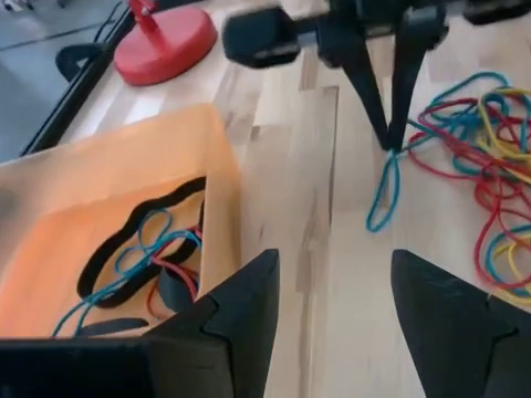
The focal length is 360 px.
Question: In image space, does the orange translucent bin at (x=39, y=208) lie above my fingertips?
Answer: Yes.

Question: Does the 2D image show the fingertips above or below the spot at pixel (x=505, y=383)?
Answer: Above.

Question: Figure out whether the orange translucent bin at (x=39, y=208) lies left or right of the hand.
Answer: Left.

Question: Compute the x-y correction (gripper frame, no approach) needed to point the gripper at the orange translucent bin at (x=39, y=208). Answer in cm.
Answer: Left: 28 centimeters, down: 7 centimeters.

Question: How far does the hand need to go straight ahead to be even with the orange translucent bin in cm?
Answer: Roughly 24 centimeters.

